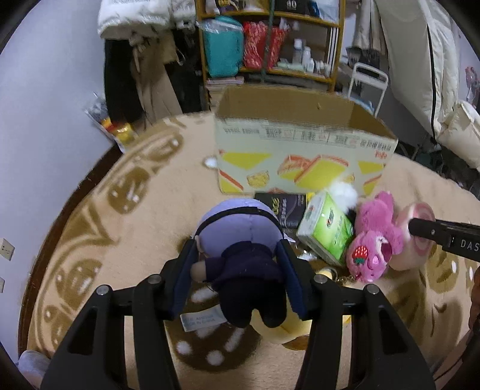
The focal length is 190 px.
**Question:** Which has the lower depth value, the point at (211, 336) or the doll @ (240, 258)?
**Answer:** doll @ (240, 258)

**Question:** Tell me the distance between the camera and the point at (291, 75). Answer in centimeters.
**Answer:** 76.6

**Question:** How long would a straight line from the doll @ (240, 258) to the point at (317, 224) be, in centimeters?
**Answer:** 10.3

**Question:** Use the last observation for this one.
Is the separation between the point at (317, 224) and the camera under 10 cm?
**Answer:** no

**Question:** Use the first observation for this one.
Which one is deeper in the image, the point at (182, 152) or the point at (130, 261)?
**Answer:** point at (182, 152)

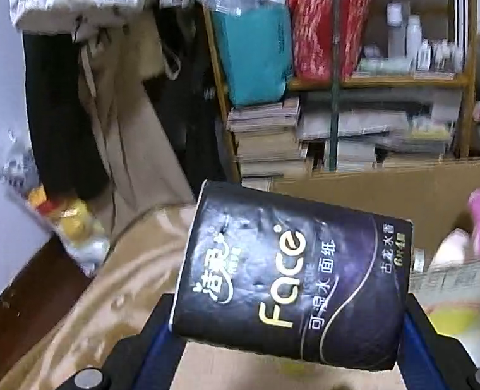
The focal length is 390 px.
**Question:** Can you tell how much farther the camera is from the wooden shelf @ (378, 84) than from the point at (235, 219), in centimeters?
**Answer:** 84.0

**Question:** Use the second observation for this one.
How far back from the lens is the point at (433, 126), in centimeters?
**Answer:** 100.1

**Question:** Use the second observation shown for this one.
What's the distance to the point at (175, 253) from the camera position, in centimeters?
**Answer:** 49.4

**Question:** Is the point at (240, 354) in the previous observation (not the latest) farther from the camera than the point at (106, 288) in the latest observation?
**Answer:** no

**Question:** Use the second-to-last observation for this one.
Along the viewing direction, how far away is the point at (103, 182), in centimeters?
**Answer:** 31.8

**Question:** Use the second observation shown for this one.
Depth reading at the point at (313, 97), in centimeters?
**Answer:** 104.2

